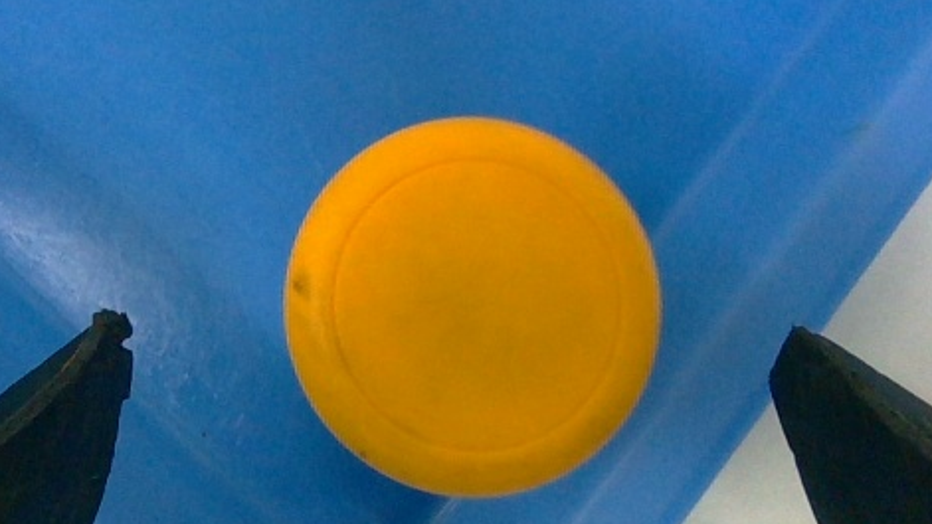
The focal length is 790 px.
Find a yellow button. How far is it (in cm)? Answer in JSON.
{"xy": [471, 293], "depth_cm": 8.0}
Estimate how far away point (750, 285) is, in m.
0.13
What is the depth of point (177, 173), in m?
0.16
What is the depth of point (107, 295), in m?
0.16
